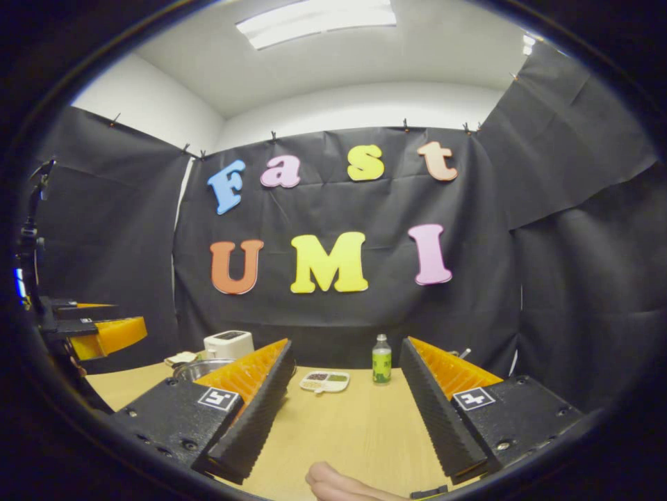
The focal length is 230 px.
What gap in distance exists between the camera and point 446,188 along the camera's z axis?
998mm

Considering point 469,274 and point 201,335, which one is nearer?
point 469,274

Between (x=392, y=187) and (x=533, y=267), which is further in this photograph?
(x=392, y=187)

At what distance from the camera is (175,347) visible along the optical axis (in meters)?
0.908

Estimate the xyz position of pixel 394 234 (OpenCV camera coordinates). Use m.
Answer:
(0.281, -0.087, 1.005)

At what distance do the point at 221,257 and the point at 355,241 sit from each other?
0.721 meters

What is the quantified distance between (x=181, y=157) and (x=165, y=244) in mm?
652

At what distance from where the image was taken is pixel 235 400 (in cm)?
6.8

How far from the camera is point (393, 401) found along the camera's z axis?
49.0cm

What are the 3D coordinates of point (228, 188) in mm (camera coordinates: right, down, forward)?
(-648, -436, 1224)

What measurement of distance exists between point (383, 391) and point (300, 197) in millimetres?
1050

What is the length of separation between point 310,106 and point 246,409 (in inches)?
88.72

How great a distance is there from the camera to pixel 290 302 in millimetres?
1015

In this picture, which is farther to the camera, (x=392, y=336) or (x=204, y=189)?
(x=204, y=189)

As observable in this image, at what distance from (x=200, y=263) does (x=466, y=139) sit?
5.859 feet

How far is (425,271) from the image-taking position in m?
0.930

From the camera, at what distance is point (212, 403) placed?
0.199ft

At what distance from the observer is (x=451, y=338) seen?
2.717ft

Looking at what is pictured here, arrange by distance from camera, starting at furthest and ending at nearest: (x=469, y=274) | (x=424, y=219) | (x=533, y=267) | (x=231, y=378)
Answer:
(x=424, y=219), (x=469, y=274), (x=533, y=267), (x=231, y=378)

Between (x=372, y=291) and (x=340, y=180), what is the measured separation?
0.659 metres

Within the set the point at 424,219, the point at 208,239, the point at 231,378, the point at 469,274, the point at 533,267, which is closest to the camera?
the point at 231,378

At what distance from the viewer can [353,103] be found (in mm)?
1537

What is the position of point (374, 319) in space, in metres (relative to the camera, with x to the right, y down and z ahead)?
(0.180, 0.342, 0.927)
